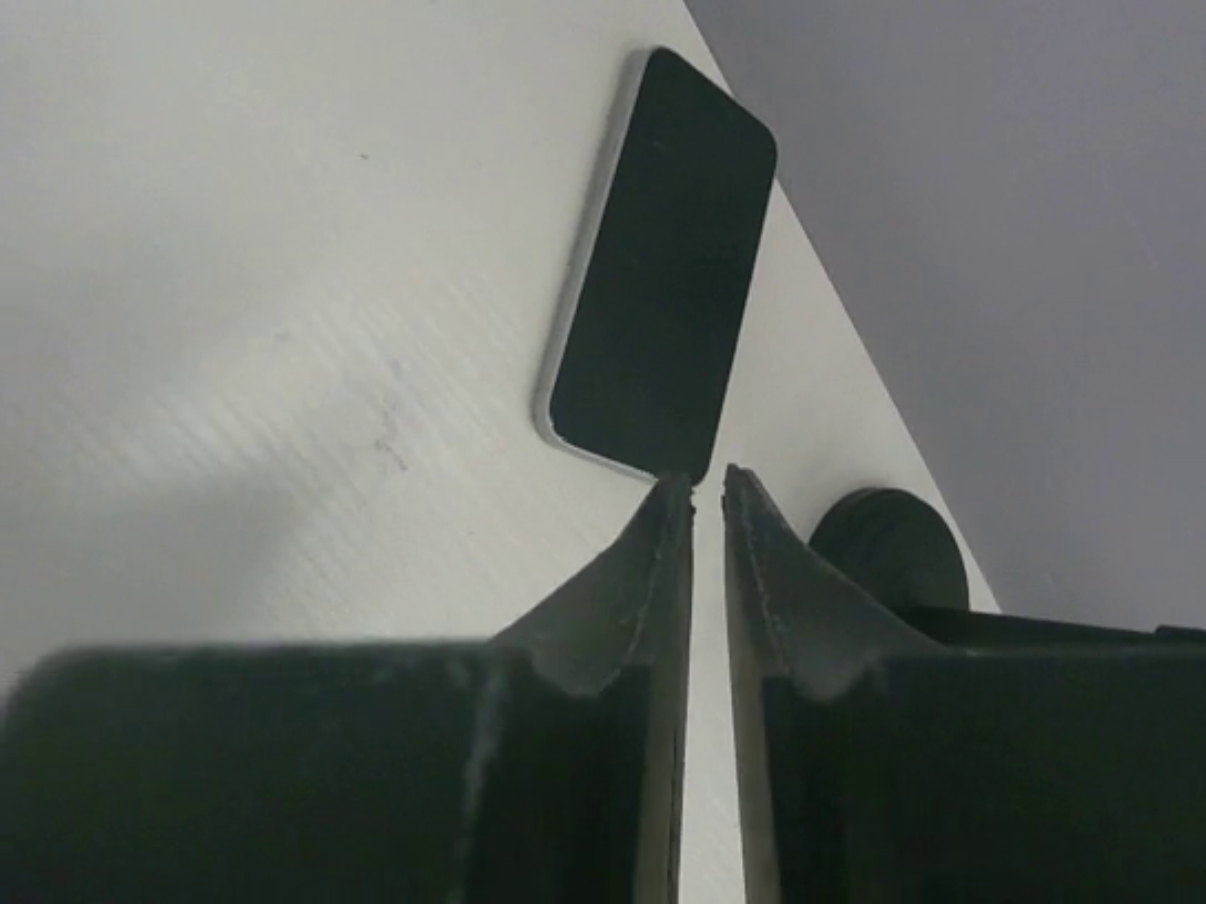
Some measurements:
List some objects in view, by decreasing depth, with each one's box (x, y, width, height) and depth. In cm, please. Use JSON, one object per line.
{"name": "black plastic object", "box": [809, 487, 160, 122], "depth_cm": 36.5}
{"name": "black smartphone", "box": [536, 49, 240, 434], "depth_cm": 29.1}

